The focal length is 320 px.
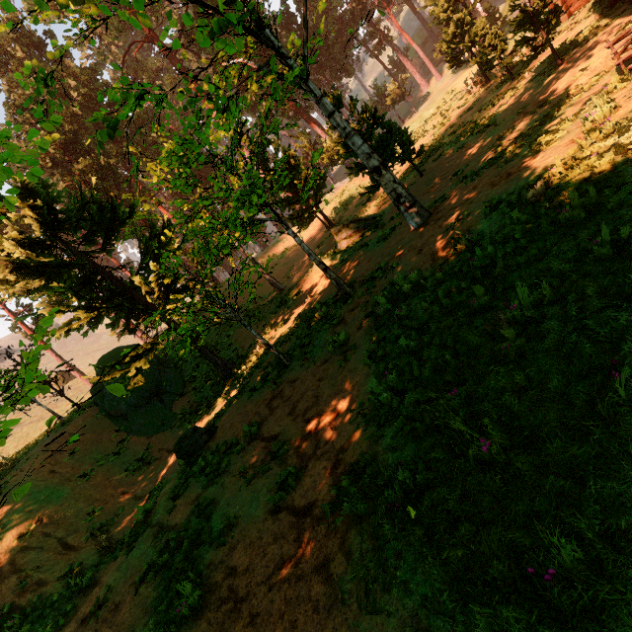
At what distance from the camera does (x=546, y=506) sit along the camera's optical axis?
2695mm

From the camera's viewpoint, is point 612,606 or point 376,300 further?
point 376,300

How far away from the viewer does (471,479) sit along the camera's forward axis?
339 centimetres

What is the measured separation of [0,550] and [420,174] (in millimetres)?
23774

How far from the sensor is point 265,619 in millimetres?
4055

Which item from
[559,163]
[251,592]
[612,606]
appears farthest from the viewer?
[559,163]

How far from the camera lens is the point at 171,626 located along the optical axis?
5012 mm

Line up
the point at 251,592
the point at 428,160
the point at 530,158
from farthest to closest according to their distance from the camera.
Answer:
the point at 428,160 → the point at 530,158 → the point at 251,592

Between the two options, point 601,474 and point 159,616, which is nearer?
point 601,474

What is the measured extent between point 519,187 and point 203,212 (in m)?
9.57

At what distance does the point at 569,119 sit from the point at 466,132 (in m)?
9.47

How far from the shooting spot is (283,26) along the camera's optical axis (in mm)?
48156

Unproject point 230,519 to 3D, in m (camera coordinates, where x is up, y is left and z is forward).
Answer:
(-4.13, 1.73, 6.40)

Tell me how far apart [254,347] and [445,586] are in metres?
14.8

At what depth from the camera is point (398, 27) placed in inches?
1741

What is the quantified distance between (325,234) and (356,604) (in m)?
27.2

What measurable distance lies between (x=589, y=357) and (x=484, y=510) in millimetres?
1999

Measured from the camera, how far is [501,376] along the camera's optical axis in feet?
13.1

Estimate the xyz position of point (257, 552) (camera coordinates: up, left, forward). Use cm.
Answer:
(-389, 97, 520)

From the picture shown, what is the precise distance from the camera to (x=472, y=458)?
344cm

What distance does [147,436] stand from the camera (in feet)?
51.1

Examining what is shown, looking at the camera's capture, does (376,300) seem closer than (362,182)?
Yes

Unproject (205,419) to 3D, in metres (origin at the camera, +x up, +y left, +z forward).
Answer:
(-4.59, 4.89, 14.05)
